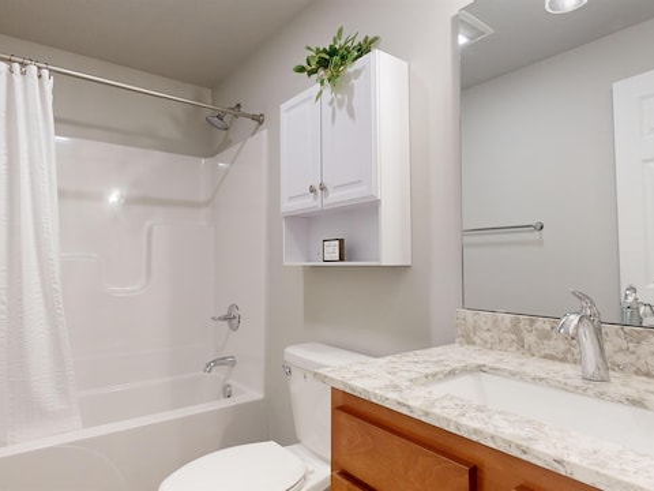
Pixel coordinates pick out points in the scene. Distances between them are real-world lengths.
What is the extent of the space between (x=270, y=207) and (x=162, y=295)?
104cm

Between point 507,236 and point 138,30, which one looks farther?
point 138,30

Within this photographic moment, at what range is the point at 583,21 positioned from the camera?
3.59 ft

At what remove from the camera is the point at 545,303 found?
1.13 m

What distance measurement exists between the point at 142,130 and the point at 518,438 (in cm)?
274

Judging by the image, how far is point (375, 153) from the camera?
1.33 meters

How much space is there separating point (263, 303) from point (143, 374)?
100cm

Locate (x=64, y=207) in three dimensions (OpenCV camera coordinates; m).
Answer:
(-1.57, -0.23, 2.32)

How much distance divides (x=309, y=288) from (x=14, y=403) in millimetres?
1370

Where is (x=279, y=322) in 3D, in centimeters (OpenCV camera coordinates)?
(-25, 40, 210)

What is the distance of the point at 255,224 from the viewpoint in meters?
2.32

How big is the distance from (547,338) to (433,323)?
351 millimetres

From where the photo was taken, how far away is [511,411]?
977 mm

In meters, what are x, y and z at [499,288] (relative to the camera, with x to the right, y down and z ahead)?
(0.51, 0.13, 1.22)

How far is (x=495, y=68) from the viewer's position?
1.26 metres

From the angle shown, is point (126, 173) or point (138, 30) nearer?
point (138, 30)

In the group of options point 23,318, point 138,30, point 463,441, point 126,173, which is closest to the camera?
point 463,441

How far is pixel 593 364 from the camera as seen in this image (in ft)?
3.02

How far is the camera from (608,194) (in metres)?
1.04

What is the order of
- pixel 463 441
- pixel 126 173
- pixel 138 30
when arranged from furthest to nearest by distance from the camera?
pixel 126 173 > pixel 138 30 > pixel 463 441

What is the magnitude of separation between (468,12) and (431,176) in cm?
51

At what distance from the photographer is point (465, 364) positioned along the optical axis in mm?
1055
